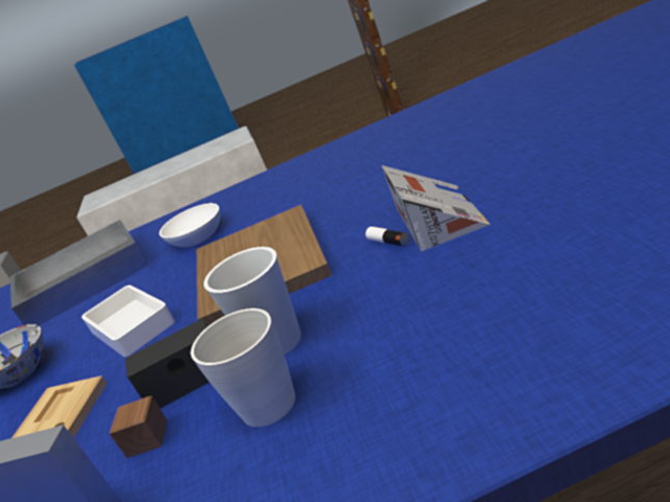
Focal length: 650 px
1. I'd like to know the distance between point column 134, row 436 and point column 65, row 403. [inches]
5.4 inches
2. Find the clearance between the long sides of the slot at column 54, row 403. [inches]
0.9 inches
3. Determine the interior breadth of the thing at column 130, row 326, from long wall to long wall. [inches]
2.3 inches
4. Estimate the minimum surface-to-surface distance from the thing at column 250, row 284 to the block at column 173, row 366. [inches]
0.8 inches
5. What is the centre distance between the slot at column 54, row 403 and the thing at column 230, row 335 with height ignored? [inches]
9.3 inches
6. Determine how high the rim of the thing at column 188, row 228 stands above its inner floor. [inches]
0.7 inches
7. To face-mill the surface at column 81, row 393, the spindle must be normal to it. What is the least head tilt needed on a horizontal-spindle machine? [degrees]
90°
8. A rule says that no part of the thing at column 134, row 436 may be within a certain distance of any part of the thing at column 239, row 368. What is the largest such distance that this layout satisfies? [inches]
2.5 inches
